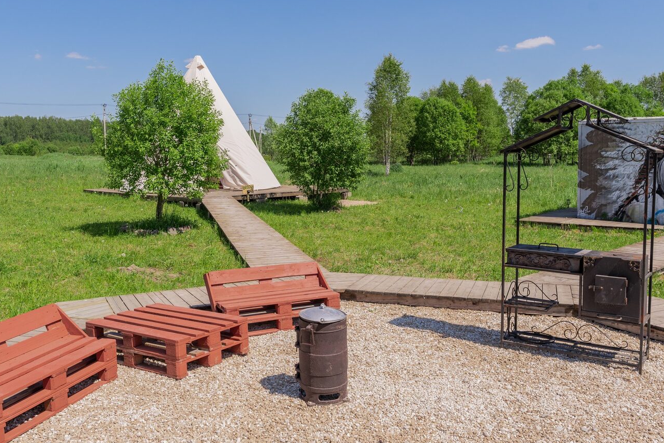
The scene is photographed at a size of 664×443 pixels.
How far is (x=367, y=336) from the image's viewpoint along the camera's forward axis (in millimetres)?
6331

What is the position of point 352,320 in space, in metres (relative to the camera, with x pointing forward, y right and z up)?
(6.95, 0.25, -1.23)

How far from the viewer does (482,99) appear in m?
69.5

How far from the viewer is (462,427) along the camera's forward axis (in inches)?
167

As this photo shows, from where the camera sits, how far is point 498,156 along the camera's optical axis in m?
72.9

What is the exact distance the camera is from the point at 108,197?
19793 mm

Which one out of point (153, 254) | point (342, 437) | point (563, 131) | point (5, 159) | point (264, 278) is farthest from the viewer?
point (5, 159)

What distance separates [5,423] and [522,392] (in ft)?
13.6

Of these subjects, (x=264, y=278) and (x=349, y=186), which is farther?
(x=349, y=186)

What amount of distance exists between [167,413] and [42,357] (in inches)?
47.8

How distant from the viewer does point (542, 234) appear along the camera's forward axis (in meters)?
13.1

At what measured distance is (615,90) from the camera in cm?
6235

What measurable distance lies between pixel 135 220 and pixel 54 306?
1035cm

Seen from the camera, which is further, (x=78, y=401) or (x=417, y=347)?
(x=417, y=347)

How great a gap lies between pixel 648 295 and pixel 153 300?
5.73m

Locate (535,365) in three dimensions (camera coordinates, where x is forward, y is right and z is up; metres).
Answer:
(5.57, 1.99, -1.41)

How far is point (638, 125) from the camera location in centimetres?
1465

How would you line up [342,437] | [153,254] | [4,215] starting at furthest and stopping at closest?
[4,215] > [153,254] > [342,437]

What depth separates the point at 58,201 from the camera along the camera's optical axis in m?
18.7

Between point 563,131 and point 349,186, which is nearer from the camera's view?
point 563,131

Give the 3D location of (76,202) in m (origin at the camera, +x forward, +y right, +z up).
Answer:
(18.37, -8.76, 0.64)

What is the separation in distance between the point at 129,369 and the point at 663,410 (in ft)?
15.4

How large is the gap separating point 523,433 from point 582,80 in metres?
74.7
